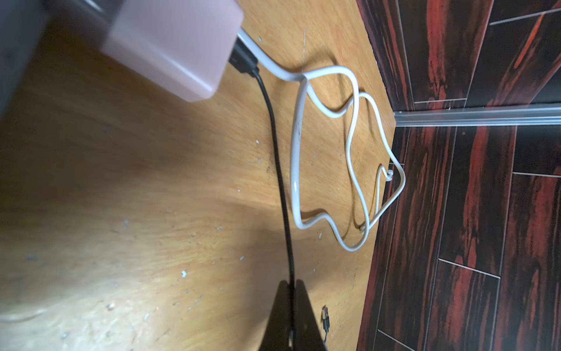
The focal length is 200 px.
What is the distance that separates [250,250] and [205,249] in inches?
1.71

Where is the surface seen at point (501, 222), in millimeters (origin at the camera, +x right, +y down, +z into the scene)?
(485, 95, 445)

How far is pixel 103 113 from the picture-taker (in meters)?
0.087

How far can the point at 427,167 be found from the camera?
543 mm

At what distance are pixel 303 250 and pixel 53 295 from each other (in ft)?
0.665

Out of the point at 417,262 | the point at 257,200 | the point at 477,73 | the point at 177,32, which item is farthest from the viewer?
the point at 417,262

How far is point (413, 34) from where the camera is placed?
31.6cm

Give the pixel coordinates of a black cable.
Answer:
[280, 188]

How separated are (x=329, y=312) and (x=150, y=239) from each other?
0.335m

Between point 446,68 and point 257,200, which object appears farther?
point 446,68

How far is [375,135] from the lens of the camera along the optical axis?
1.410ft

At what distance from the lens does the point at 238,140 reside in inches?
5.75

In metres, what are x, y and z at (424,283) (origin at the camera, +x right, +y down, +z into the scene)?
(0.350, 0.253, 0.502)

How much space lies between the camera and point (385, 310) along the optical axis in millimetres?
540

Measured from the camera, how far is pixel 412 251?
1.735 ft

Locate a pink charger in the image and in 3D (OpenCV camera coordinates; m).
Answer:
[173, 45], at (-0.039, -0.043, 0.068)

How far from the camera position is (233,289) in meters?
0.160

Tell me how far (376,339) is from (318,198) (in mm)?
525

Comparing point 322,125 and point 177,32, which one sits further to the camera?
point 322,125
